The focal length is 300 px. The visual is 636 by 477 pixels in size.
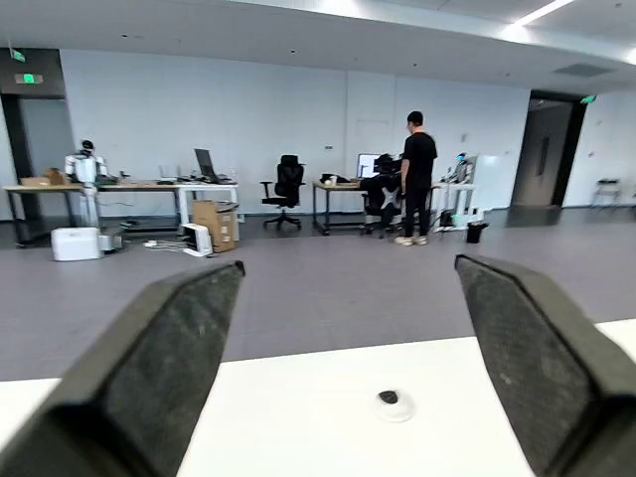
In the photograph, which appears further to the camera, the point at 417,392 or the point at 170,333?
the point at 417,392

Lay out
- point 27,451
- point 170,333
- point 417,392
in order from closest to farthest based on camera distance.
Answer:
point 27,451 → point 170,333 → point 417,392

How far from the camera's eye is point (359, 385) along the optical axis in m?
0.42

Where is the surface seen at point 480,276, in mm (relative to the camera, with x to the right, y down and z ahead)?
(41, 6, 84)

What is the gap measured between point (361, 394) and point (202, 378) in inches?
14.50

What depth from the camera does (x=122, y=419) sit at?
0.05m

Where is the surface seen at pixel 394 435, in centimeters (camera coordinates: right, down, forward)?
(6.9, 20.8, 34.6)

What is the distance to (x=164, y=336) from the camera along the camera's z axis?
6.2 centimetres

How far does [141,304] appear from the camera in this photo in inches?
2.54

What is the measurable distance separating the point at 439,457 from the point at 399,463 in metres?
0.05

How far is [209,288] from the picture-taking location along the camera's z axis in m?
0.08

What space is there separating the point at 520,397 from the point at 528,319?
0.02m

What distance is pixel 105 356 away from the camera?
53 mm

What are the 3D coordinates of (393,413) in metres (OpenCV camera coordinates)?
(0.073, 0.197, 0.372)

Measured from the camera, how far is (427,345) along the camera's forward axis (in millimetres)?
502

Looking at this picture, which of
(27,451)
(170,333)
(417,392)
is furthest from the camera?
(417,392)

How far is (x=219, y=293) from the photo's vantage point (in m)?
0.08

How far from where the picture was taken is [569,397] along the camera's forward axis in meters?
0.05

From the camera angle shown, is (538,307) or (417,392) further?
(417,392)

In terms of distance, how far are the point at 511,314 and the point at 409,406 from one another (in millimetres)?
366

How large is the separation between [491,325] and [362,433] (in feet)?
1.07

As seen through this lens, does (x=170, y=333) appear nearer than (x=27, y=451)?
No

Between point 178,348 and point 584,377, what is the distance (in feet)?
0.25
